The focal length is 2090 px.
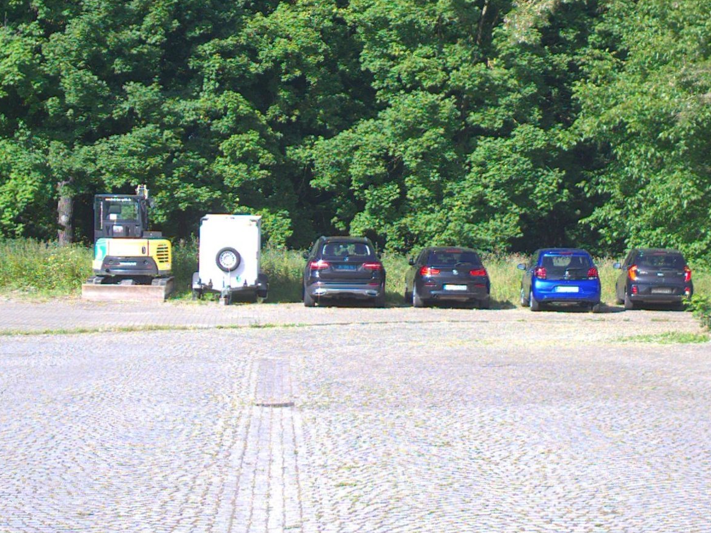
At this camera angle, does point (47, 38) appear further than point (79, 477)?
Yes

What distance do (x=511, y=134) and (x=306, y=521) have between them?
56192 mm

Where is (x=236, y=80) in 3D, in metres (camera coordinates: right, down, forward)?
(-3.95, -6.11, 69.25)

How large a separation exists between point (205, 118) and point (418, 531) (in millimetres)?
49173

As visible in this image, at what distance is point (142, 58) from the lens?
197 feet

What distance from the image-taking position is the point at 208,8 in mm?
60737

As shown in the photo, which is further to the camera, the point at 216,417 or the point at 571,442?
the point at 216,417

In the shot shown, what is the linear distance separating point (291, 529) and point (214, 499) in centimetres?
127

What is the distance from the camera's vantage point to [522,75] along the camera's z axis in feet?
200

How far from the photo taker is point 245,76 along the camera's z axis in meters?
61.6

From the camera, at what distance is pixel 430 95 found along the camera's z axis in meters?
67.0

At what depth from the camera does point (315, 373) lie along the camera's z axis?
27.1 metres

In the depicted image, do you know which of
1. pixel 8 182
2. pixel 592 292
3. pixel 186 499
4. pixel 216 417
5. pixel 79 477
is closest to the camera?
pixel 186 499

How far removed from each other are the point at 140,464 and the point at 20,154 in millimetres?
45958

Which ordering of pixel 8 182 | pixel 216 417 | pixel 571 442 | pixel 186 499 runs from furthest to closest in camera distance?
pixel 8 182 > pixel 216 417 > pixel 571 442 > pixel 186 499

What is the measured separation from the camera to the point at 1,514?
11816 millimetres

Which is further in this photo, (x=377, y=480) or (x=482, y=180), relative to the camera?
(x=482, y=180)

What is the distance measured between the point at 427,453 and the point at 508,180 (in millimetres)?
45241

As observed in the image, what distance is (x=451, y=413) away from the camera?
797 inches

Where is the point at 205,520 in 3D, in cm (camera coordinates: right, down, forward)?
(-86, 145, 1198)

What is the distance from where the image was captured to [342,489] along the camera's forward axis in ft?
44.7

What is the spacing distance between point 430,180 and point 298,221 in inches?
164

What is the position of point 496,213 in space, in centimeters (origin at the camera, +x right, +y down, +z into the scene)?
(415, -155, 6186)
